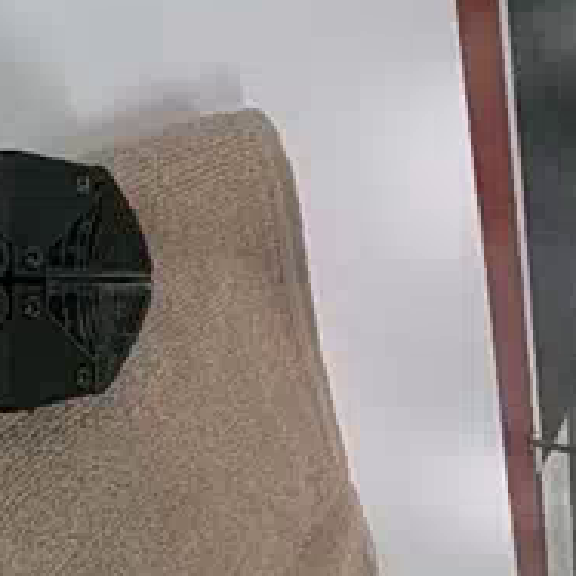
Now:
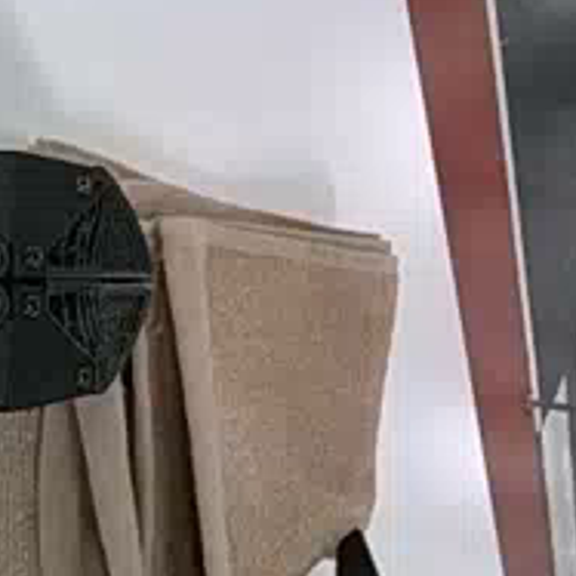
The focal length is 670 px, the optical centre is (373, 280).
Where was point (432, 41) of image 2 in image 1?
hidden
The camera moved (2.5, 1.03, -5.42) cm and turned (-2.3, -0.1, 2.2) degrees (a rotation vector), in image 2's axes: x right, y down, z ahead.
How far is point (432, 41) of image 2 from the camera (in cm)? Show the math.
Same point in image 1: hidden, so can't triangulate
Depth ≈ 229.8 cm
